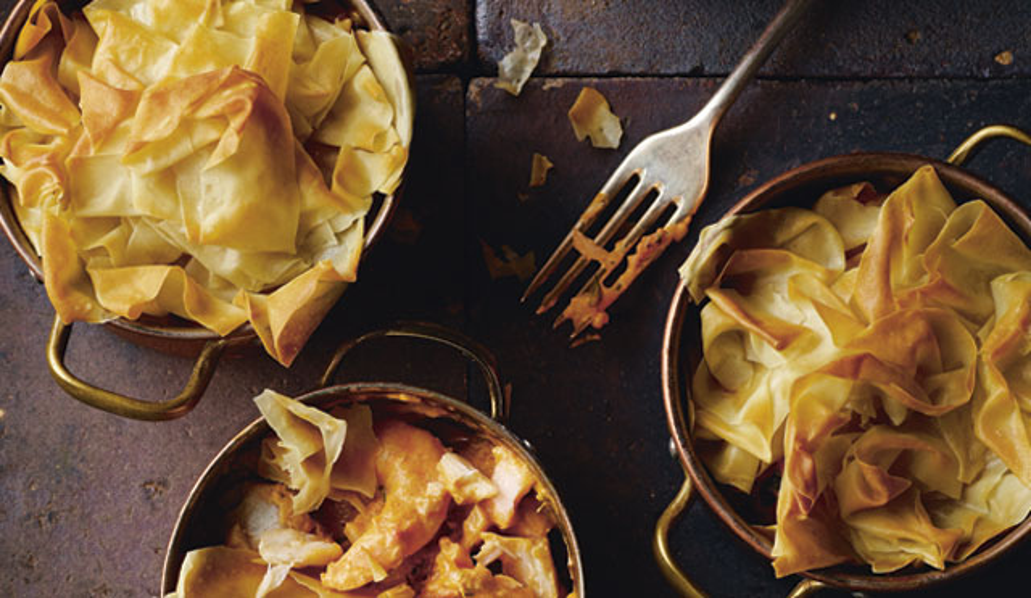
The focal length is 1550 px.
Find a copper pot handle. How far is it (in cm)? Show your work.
Pixel: (440, 339)
Edge pixels: (345, 342), (496, 371)
Size in the image = √((496 − 345)² + (371 − 342)²) = 154 px
Physical size ≈ 4.0 cm
Distance = focal length × physical size / size in the image = 1550 × 4.0 / 154 = 40.3 cm
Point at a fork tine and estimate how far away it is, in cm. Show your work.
Pixel: (629, 245)
Edge pixels: (569, 337), (667, 195)
Size in the image = √((667 − 569)² + (337 − 195)²) = 173 px
Physical size ≈ 4.7 cm
Distance = focal length × physical size / size in the image = 1550 × 4.7 / 173 = 42.1 cm
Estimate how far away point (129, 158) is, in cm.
37.0
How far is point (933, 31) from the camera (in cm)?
43.7
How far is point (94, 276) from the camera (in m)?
0.379
